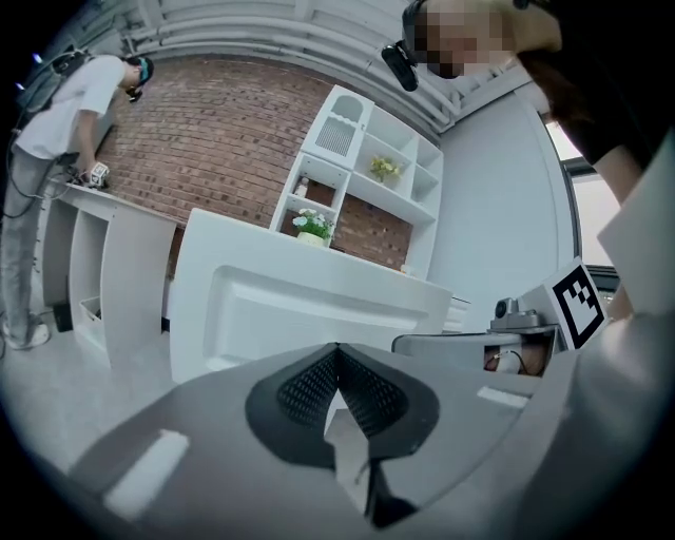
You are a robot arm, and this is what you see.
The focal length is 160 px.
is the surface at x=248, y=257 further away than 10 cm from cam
yes
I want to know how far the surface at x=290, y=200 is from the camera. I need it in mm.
768 mm
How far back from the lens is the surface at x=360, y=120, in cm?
77.3 cm
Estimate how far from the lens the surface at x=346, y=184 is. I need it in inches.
30.9 in
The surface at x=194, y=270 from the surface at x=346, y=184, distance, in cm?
81.3 cm
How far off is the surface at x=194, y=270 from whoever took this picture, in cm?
13.2 cm
